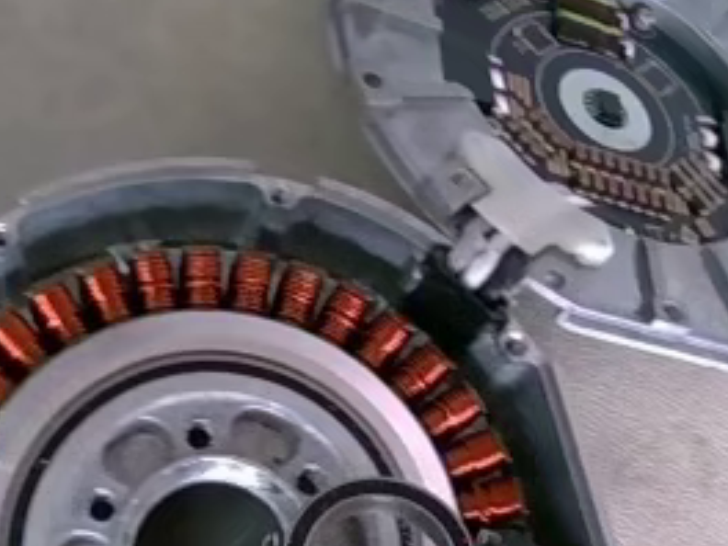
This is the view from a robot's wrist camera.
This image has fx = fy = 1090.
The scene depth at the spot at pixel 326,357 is 0.13 meters.
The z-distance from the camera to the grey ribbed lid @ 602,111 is 0.16 meters.
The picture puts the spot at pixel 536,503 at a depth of 0.13 meters.
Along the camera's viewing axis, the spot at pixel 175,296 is 0.13 meters out.
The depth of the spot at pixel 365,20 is 0.15 meters.
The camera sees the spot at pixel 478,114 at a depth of 0.15 meters.
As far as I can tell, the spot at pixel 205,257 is 0.13 meters from the camera.
